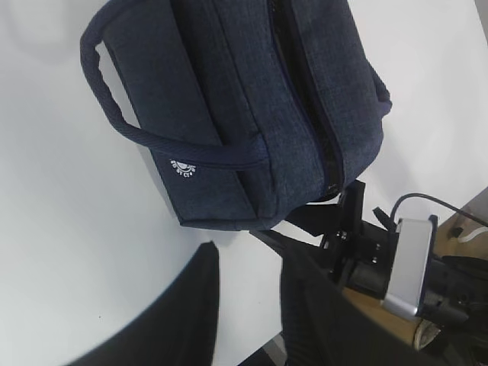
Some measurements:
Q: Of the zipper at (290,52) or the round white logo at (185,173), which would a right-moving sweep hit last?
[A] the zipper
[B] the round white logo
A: A
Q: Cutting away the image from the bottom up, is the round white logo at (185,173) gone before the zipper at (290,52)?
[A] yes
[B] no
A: A
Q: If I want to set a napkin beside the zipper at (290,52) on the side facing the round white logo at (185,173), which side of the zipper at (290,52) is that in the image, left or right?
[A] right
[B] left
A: B
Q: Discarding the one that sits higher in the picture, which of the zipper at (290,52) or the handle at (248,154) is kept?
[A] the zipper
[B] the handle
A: B
